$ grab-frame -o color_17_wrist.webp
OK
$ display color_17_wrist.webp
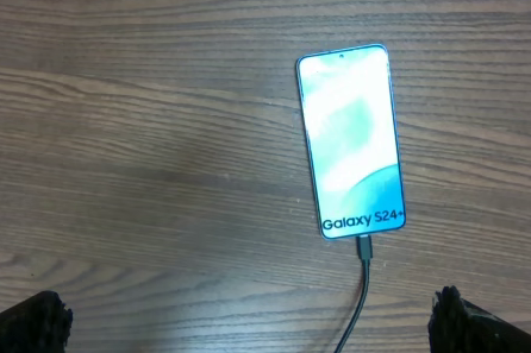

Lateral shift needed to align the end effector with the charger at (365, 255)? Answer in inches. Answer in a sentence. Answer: That's 3.8 inches right.
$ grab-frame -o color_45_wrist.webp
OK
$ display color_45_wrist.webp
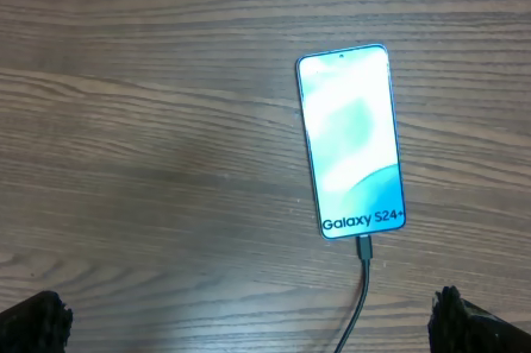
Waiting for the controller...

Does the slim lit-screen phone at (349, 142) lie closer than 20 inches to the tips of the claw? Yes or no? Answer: yes
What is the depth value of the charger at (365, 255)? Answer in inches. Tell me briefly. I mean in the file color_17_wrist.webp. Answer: Approximately 13.4 inches.
